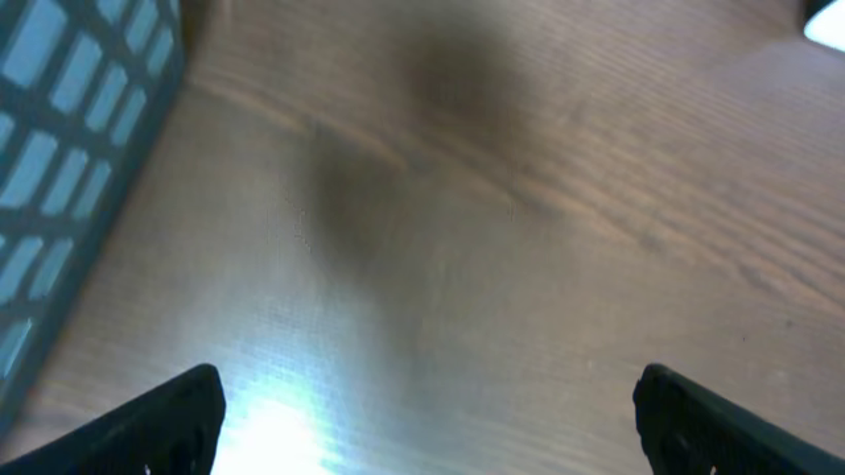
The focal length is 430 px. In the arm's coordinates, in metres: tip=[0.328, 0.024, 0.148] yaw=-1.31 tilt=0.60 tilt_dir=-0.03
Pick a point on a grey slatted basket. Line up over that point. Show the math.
Grey slatted basket: pixel (93, 57)
Going straight down, the gripper lands at: (370, 325)
Gap right in the picture ~ -0.109 m
Gap up in the picture ~ 0.104 m
Picture right, in the arm's axes = (cos(yaw), sin(yaw)) = (cos(-1.31), sin(-1.31)) = (0.258, -0.966)
Picture up, in the arm's axes = (-sin(yaw), cos(yaw)) = (0.966, 0.258)
Move = gap right * picture right + gap up * picture up = -0.109 * (0.258, -0.966) + 0.104 * (0.966, 0.258) = (0.072, 0.132) m
New position = tip + move = (0.328, 0.024) + (0.072, 0.132) = (0.400, 0.156) m
Length of the move = sqrt(0.072**2 + 0.132**2) = 0.150 m
Already lined up (within 0.02 m)? 0.150 >= 0.02, so no
